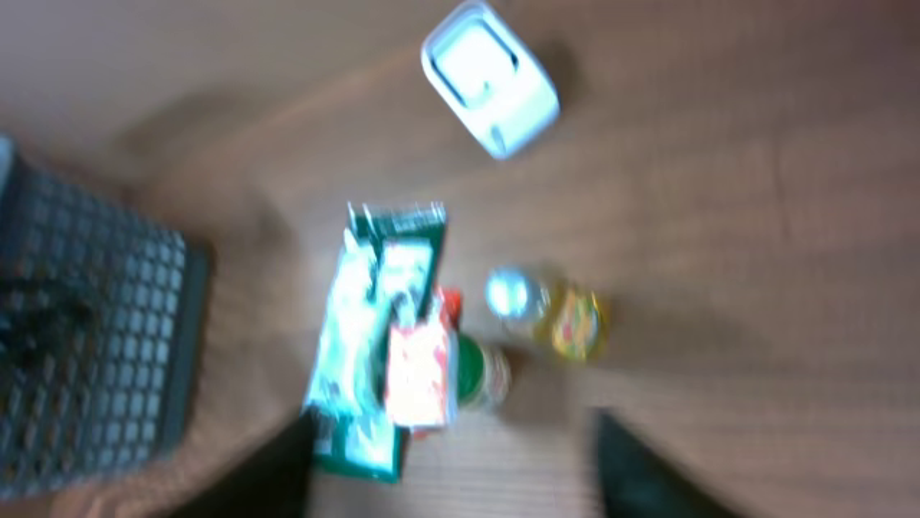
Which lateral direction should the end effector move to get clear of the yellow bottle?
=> left
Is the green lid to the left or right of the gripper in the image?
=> right
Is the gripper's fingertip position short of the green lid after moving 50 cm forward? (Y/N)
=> N
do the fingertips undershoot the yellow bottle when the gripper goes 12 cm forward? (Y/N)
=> Y
